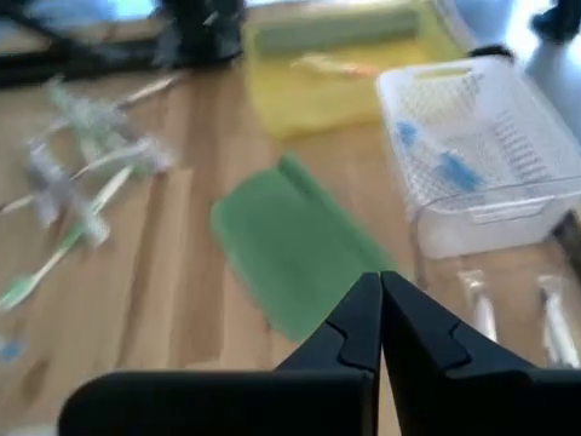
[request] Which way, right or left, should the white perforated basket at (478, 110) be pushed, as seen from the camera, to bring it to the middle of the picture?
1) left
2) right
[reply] 1) left
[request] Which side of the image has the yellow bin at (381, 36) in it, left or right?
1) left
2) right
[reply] 2) right
